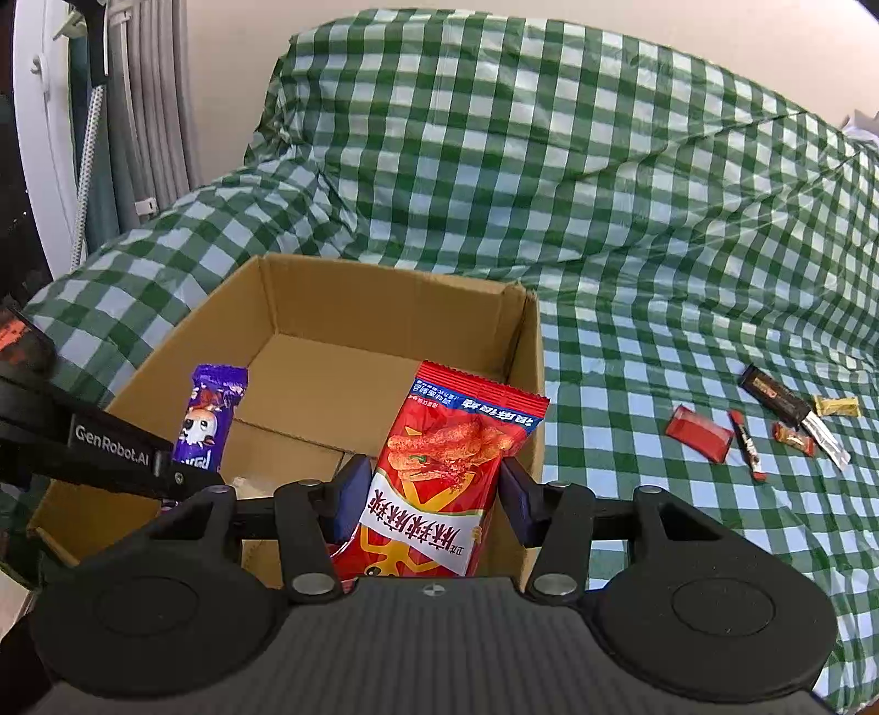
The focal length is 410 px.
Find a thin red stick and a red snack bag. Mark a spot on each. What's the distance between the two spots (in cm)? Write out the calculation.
Thin red stick: at (745, 446), depth ≈ 37.1 cm
Red snack bag: at (445, 468), depth ≈ 14.1 cm
Gap across the image ≈ 36.2 cm
Depth gap = 37.1 − 14.1 = 23.0 cm
Straight-line distance = √(gap across the image² + depth gap²) = √(36.2² + 23.0²) = 42.9 cm
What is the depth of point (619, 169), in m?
0.509
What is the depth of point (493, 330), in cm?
38.4
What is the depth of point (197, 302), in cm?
33.9
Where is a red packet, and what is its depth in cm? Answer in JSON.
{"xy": [701, 432], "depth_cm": 38.3}
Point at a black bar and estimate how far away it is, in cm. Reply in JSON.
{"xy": [775, 395], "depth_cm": 41.2}
